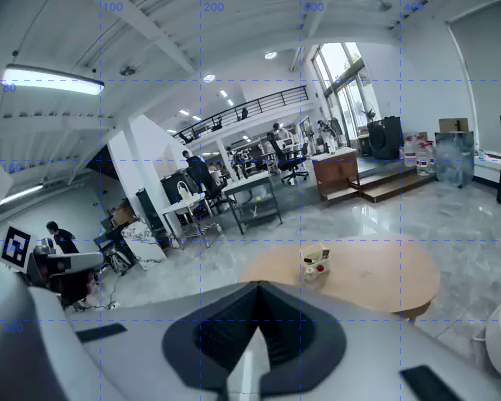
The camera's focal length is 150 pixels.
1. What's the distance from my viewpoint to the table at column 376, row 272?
51 centimeters
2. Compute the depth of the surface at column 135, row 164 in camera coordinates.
241 centimeters
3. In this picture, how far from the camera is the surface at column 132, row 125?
227 centimeters
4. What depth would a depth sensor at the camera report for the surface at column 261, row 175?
216 centimeters
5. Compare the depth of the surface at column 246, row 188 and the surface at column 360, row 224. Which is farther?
the surface at column 246, row 188
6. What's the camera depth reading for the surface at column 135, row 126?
235 centimeters
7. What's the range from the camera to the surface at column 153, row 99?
206 centimeters
